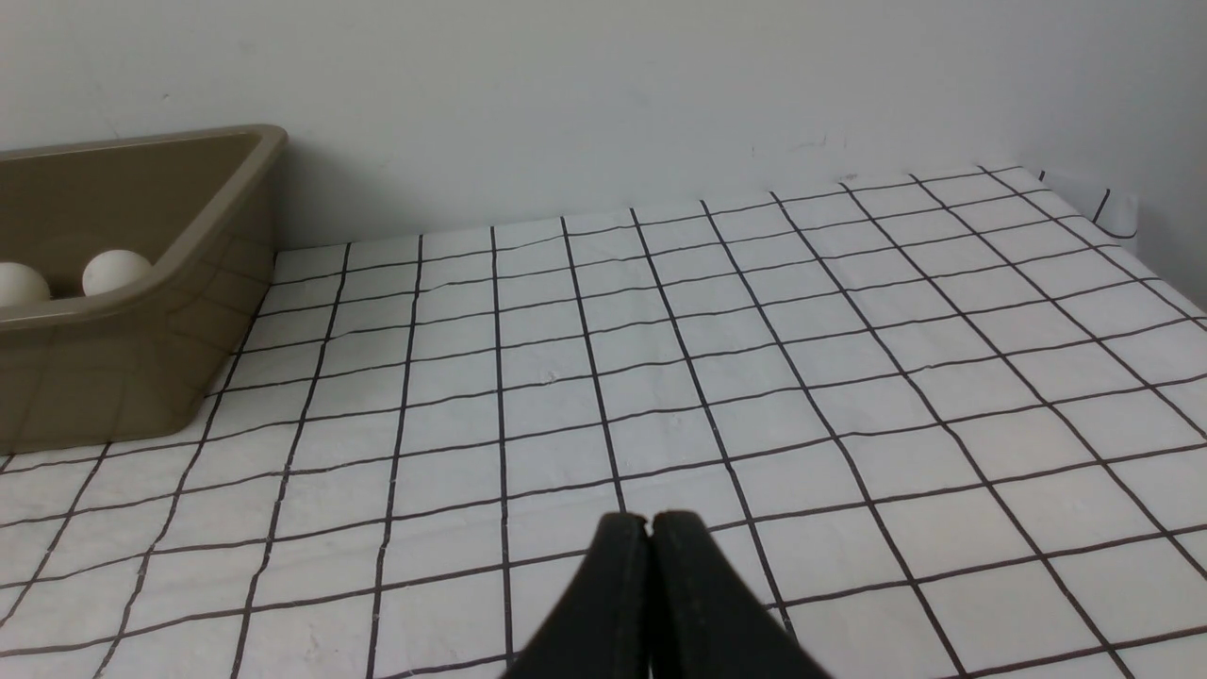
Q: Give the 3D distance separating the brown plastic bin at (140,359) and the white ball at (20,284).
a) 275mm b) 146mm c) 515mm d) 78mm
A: b) 146mm
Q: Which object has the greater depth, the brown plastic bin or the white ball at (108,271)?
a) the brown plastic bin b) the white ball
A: b) the white ball
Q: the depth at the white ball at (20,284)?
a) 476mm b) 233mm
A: a) 476mm
